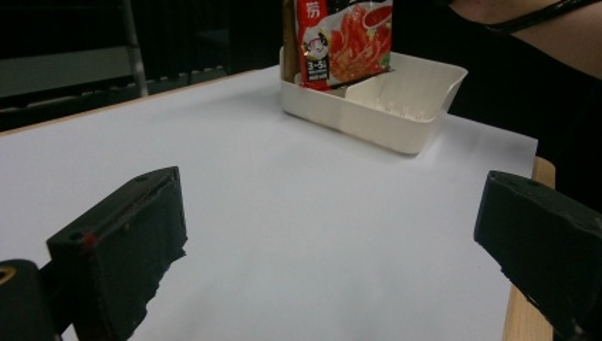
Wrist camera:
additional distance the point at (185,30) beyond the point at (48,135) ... 1964 mm
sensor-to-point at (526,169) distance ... 393 mm
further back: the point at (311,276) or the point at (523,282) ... the point at (311,276)
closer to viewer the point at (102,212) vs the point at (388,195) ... the point at (102,212)
